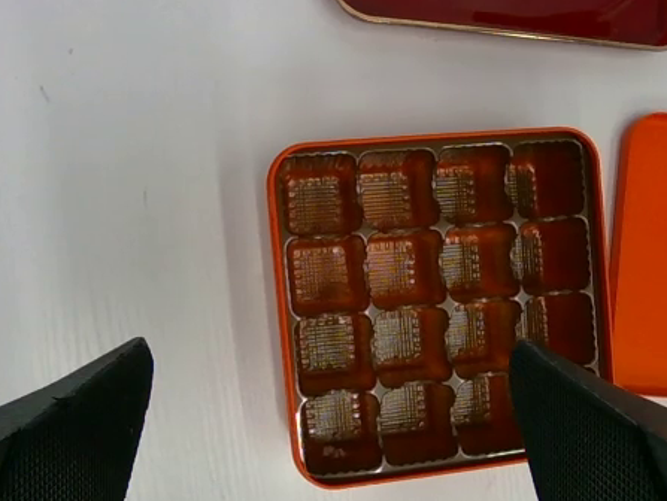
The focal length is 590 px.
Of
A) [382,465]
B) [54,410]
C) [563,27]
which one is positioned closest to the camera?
[54,410]

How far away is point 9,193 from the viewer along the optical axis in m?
0.34

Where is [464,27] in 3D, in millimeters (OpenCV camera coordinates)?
(79, -134, 359)

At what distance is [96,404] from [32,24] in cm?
30.3

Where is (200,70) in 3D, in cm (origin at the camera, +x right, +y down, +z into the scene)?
(-7.8, -10.5, 35.1)

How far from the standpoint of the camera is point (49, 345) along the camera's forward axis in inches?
13.30

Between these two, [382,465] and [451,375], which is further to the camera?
[451,375]

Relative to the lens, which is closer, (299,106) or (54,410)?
(54,410)

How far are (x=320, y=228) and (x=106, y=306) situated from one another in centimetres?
13.3

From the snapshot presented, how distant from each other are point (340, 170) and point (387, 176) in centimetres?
2.8

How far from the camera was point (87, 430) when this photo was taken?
0.362ft

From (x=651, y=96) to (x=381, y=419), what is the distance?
0.899 feet

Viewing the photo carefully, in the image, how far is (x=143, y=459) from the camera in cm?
34.3

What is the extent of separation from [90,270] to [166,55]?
13.3 cm

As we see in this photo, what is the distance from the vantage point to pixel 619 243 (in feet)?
1.23

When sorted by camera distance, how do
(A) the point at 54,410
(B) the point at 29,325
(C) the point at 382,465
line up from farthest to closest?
(B) the point at 29,325 > (C) the point at 382,465 > (A) the point at 54,410

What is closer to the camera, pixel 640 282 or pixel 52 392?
pixel 52 392

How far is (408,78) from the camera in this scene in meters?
0.37

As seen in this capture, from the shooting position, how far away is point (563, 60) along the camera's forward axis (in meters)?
0.38

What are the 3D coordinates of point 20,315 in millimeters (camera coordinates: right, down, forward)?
(-180, 38, 336)

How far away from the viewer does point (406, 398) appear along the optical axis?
0.34 metres

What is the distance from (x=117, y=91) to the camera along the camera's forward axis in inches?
13.59

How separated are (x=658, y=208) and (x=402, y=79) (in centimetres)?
18.9
